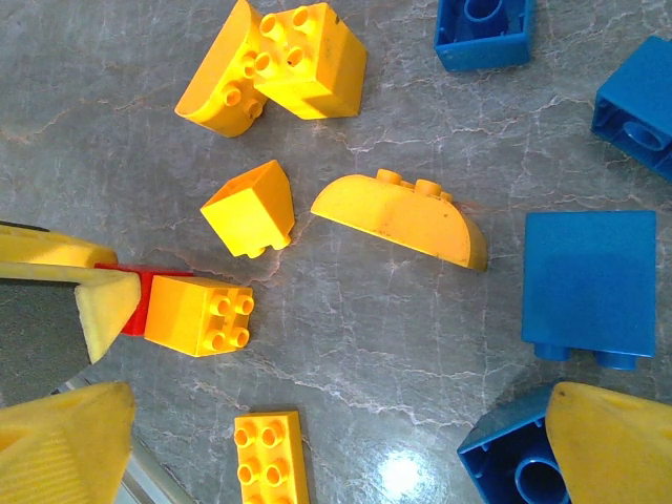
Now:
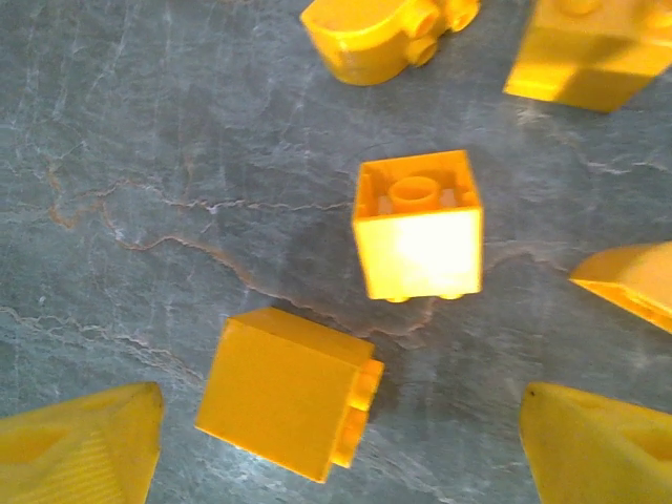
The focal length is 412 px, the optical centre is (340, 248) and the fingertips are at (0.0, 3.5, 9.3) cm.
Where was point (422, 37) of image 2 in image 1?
[240, 102]
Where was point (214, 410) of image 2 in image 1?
[151, 326]
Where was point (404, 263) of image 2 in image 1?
[234, 227]
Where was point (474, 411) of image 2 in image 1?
[307, 320]
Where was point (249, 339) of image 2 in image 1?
[163, 284]
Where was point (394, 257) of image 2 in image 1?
[228, 225]
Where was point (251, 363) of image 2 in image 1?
[164, 296]
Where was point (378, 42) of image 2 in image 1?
[215, 112]
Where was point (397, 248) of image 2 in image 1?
[227, 220]
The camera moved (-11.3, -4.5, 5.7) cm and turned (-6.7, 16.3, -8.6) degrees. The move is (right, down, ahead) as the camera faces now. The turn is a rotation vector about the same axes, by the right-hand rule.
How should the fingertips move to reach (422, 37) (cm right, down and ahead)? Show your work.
In image 1: (240, 102)
Lens distortion: small
Without the rotation = (240, 102) rotated by (6.7, -16.3, 8.6) degrees = (126, -2)
Shift in x = 126 − 422 = -296 px
Pixels from centre = 126 − 340 = -214 px
Depth = (focal length × move right − pixels from centre × move ahead) ÷ shift = (412 × (-11.3) − (-214) × 5.7) ÷ (-296) = (-4655.6 − (-1219.8)) ÷ (-296) = -3435.8 ÷ (-296) = 11.6 cm
Right of the camera = (x − centre x) × depth ÷ focal length = (422 − 340) × 11.6 ÷ 412 = 2.3 cm
Down from the camera = (y − centre y) × depth ÷ focal length = (37 − 248) × 11.6 ÷ 412 = -5.9 cm
From the fingertips = (right, down, depth) − fingertips = (2.3, -5.9, 11.6) − (0.0, 3.5, 9.3) = (2.3, -9.4, 2.3) cm
Is that point where the fingertips would close? no
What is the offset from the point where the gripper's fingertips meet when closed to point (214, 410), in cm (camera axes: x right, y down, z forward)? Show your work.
In image 1: (151, 326)
Lens distortion: small
Without the rotation = (151, 326) rotated by (6.7, -16.3, 8.6) degrees = (-22, 243)
Shift in x = -22 − 214 = -236 px
Pixels from centre = -22 − 340 = -362 px
Depth = (focal length × move right − pixels from centre × move ahead) ÷ shift = (412 × (-11.3) − (-362) × 5.7) ÷ (-236) = (-4655.6 − (-2063.4)) ÷ (-236) = -2592.2 ÷ (-236) = 11.0 cm
Right of the camera = (x − centre x) × depth ÷ focal length = (214 − 340) × 11.0 ÷ 412 = -3.4 cm
Down from the camera = (y − centre y) × depth ÷ focal length = (410 − 248) × 11.0 ÷ 412 = 4.3 cm
From the fingertips = (right, down, depth) − fingertips = (-3.4, 4.3, 11.0) − (0.0, 3.5, 9.3) = (-3.4, 0.8, 1.7) cm
Is that point where the fingertips would close? maybe
